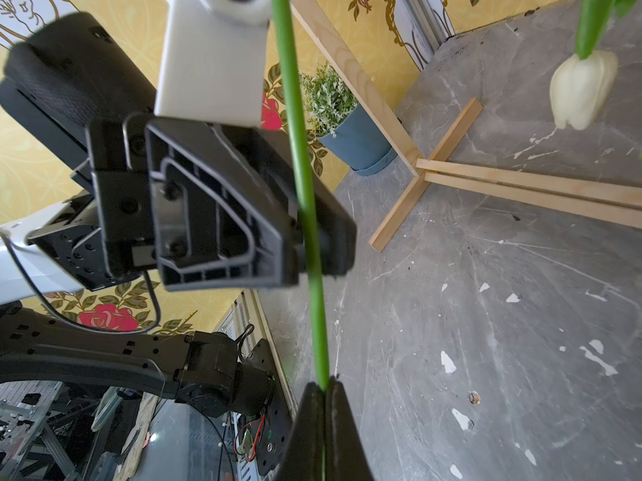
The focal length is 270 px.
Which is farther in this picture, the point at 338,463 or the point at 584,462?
the point at 584,462

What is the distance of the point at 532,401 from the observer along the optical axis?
0.22 metres

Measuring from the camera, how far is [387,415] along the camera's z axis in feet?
0.97

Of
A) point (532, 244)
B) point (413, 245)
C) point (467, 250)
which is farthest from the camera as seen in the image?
point (413, 245)

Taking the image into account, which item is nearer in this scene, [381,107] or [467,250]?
[467,250]

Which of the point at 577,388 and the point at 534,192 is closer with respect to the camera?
the point at 577,388

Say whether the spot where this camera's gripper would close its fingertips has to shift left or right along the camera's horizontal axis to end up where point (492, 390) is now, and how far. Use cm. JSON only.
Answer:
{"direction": "right", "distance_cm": 15.4}

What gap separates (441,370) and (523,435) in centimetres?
7.7

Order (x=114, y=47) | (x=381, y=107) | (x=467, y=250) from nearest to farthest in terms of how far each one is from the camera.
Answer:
1. (x=114, y=47)
2. (x=467, y=250)
3. (x=381, y=107)

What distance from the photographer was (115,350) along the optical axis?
0.33m

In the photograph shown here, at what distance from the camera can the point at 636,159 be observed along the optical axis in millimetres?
257

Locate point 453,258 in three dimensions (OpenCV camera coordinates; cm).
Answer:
(16.3, 2.1, 33.7)

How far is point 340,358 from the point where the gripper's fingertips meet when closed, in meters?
0.30

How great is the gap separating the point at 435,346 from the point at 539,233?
15.4 cm

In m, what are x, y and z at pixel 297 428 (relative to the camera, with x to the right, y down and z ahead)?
(-0.006, 0.048, 0.074)

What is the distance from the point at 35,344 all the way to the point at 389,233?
45.6 cm

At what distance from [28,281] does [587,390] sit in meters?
0.46

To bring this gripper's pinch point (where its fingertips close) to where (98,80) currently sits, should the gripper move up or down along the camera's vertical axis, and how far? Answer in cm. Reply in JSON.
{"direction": "up", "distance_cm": 12.9}

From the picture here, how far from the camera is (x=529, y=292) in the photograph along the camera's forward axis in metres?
0.26

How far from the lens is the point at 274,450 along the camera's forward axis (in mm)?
361

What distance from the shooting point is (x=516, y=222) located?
305 mm

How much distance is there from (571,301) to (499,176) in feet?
0.43

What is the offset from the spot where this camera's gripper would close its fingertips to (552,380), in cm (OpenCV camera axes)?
(18.7, 5.5, 12.5)

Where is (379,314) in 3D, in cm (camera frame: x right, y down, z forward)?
(8.0, 9.4, 37.0)

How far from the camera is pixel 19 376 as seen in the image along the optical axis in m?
0.29

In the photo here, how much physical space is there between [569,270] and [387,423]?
0.23 metres

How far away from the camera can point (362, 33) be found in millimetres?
622
